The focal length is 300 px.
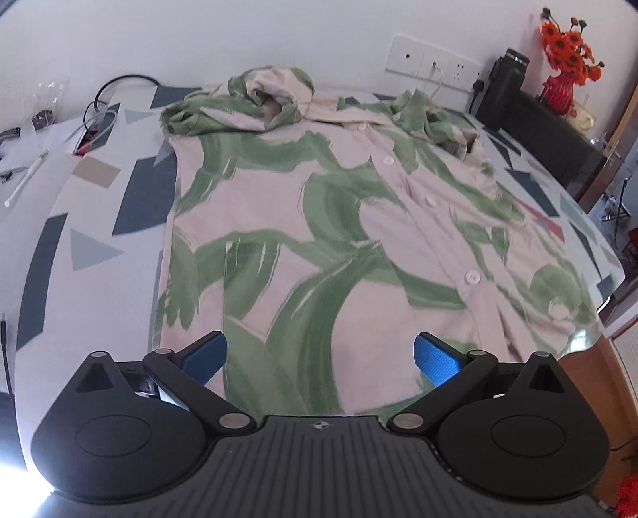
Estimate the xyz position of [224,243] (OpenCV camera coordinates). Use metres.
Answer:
(-0.077, -0.017, 0.232)

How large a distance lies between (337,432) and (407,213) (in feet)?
0.866

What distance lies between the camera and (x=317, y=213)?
269 millimetres

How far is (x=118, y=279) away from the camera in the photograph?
202mm

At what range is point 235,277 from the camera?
21.5 centimetres

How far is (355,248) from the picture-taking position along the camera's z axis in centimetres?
25.1

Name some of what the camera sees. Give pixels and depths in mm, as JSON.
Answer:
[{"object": "patterned table", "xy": [92, 207], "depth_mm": 238}]

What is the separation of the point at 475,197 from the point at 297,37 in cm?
42.9

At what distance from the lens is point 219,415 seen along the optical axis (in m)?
0.062

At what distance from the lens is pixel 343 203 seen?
284 mm

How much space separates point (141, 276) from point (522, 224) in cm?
45.9

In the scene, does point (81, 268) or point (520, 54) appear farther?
point (520, 54)

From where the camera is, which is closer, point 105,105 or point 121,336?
point 121,336

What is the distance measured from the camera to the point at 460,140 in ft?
1.304

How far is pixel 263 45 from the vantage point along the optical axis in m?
0.436

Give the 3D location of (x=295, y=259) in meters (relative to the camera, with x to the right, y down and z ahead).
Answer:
(-0.019, -0.004, 0.233)

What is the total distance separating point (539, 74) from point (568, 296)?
2.862 ft

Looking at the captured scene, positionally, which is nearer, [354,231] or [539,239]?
[354,231]
